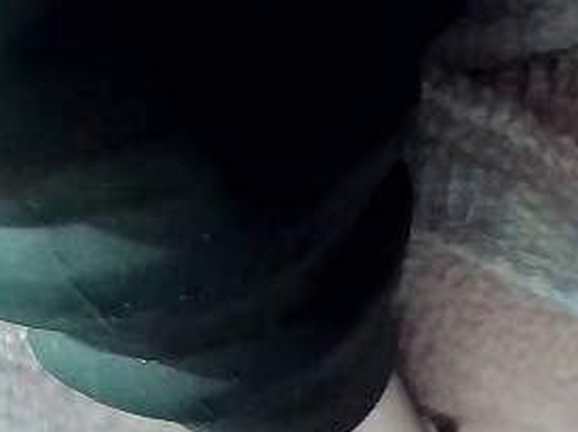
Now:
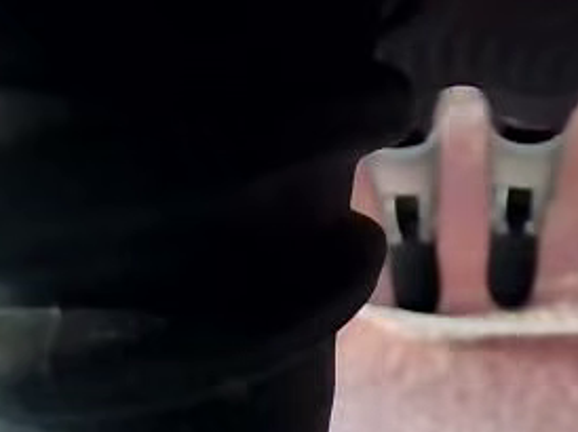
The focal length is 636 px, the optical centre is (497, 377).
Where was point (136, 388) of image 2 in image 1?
on the gripper
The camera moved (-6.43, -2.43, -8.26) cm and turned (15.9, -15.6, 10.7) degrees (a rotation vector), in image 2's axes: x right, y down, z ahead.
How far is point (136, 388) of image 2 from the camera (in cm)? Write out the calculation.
Same point in image 1: it moves with the camera, so can't triangulate
Depth by eye: about 5.4 cm
